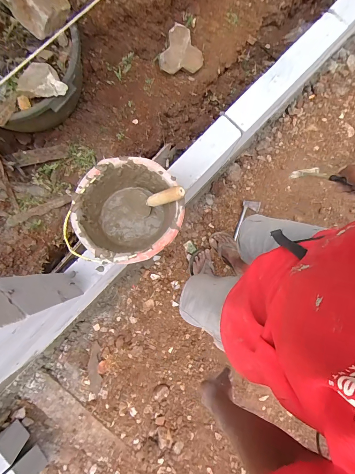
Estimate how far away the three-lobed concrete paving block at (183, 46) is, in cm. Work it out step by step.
Opposite edges: (175, 22), (175, 73)
Physical span ~ 22.3 cm
Span in pixels = 73 - 22 = 51 px
Focal length ~ 280 px
Depth = focal length * physical span / span in pixels = 280 * 22.3 / 51 = 122.4 cm
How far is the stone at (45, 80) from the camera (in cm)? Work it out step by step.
Opposite edges: (16, 87), (68, 87)
Physical span ~ 16.7 cm
Span in pixels = 68 - 16 = 52 px
Depth = focal length * physical span / span in pixels = 280 * 16.7 / 52 = 89.9 cm
